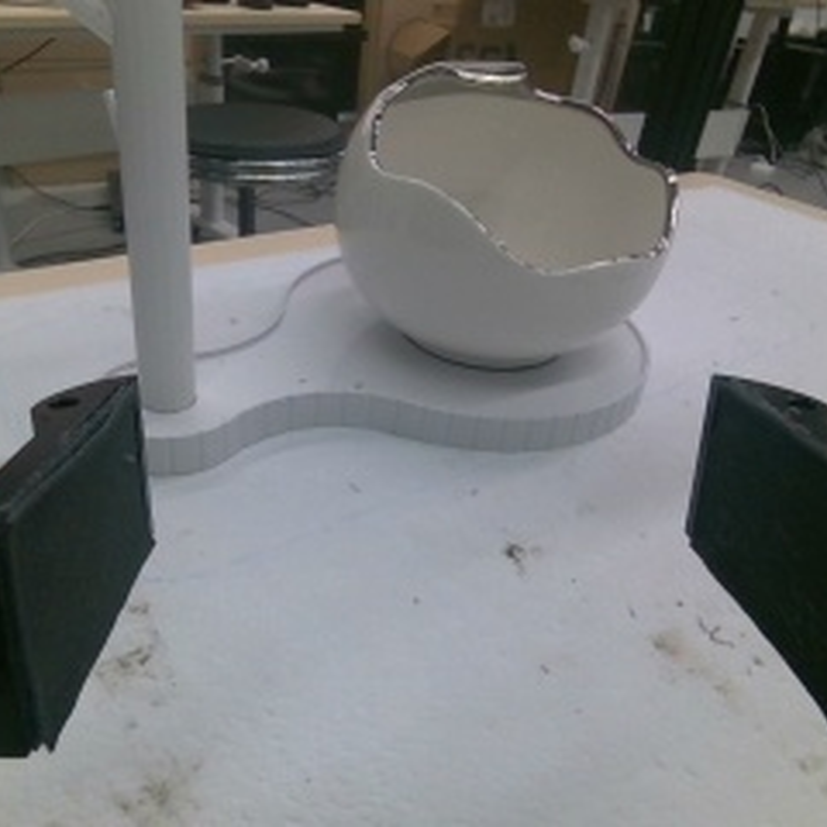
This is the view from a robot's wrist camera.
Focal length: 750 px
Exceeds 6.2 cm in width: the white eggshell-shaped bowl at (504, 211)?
yes
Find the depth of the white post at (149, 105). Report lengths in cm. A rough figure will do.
Maybe 21 cm.
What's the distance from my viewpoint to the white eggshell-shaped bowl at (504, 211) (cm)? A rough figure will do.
It's roughly 36 cm from the lens.
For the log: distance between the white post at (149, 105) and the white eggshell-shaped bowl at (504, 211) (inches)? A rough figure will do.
About 8 in apart.
